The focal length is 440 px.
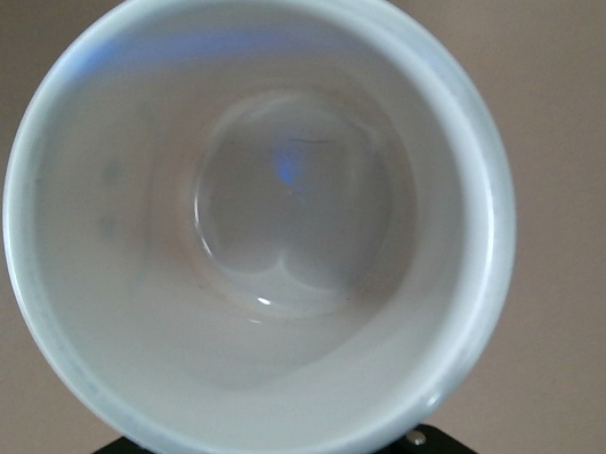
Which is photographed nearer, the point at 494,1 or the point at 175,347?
the point at 175,347

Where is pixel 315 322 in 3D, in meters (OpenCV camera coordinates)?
(0.005, 0.035, 0.161)

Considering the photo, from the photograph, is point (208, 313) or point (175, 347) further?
point (208, 313)

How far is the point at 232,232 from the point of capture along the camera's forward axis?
0.17m

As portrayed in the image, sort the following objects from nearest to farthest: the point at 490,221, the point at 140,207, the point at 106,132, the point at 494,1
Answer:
the point at 490,221 < the point at 106,132 < the point at 140,207 < the point at 494,1

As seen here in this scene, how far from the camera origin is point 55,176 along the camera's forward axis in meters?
0.10

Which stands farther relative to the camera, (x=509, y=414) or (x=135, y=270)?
(x=509, y=414)

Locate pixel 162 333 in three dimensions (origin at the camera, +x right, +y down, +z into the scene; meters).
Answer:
(-0.039, 0.029, 0.123)

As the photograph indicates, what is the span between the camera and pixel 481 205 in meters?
0.08

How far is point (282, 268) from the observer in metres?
0.17

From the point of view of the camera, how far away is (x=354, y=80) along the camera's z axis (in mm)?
120

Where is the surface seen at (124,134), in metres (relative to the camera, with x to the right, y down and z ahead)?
(-0.047, -0.024, 0.118)

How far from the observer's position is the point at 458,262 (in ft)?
0.28

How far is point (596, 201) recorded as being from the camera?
169 millimetres

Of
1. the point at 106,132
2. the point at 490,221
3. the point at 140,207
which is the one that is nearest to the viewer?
the point at 490,221

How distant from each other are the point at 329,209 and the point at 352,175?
16mm

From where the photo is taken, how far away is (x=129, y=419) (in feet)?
0.30

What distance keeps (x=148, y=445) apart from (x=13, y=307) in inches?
5.11

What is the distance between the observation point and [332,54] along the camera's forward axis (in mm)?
103

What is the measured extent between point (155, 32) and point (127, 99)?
0.02 metres

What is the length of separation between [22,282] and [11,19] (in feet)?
0.44

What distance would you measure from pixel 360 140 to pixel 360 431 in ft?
0.35

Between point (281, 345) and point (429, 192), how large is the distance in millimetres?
71
